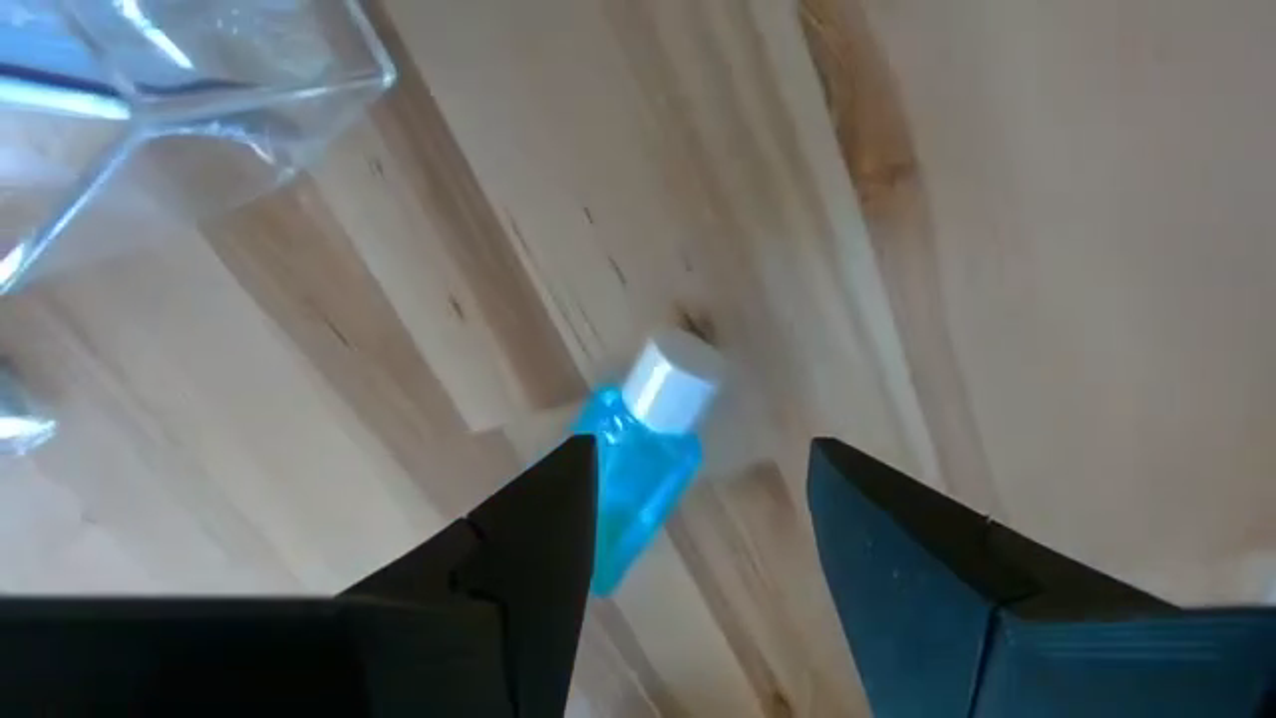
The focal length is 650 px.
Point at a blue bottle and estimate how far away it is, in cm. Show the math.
Pixel: (640, 417)
Edges: (578, 421), (683, 489)
Span in the image = √((683 - 578)² + (489 - 421)²) = 125 px
Real span ≈ 3.8 cm
Depth = focal length × real span / span in the image = 650 × 3.8 / 125 = 19.8 cm
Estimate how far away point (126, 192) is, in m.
0.19
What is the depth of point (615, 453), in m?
0.19
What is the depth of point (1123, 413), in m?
0.18
